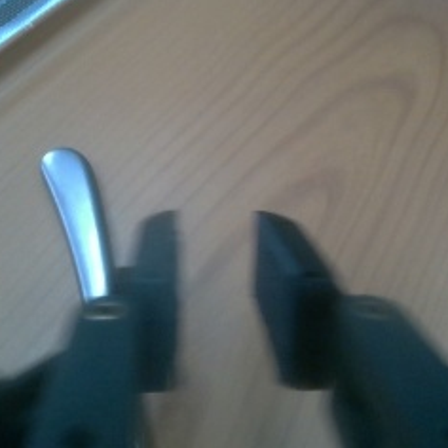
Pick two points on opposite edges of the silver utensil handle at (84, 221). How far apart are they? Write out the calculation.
Physical span ≈ 1.5 cm
Edges: (63, 228), (103, 216)
Span in pixels = sqrt((103 - 63)^2 + (228 - 216)^2) = 42 px
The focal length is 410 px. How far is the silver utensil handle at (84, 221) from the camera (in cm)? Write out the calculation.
Distance from the camera = focal length * physical span / span in pixels = 410 * 1.5 / 42 = 14.6 cm
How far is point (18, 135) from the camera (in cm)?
16.6
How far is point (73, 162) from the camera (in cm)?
16.0
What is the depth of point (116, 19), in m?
0.200
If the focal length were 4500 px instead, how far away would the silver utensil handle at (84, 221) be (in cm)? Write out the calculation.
Distance from the camera = focal length * physical span / span in pixels = 4500 * 1.5 / 42 = 160.7 cm
